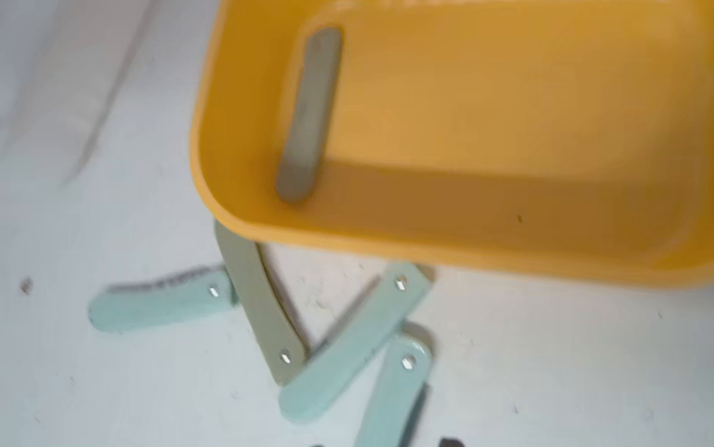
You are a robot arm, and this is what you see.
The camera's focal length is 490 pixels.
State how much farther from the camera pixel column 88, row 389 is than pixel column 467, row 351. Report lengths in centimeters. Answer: 4.6 cm
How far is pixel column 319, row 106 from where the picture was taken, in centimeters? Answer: 27.2 cm
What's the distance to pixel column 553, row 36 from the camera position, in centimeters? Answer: 25.3 cm
